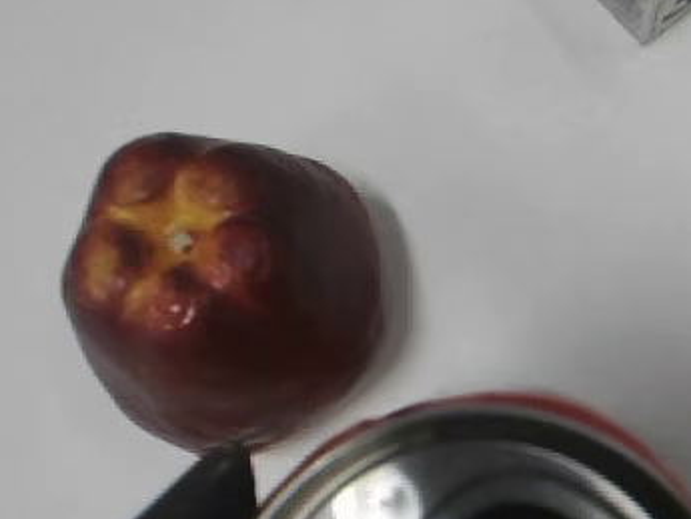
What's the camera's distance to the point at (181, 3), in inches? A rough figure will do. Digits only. 12
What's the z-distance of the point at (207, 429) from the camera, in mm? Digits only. 240
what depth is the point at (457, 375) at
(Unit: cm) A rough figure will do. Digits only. 27
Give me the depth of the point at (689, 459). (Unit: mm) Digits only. 257
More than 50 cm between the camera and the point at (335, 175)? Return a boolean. False
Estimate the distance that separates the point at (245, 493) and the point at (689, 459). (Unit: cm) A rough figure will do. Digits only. 18
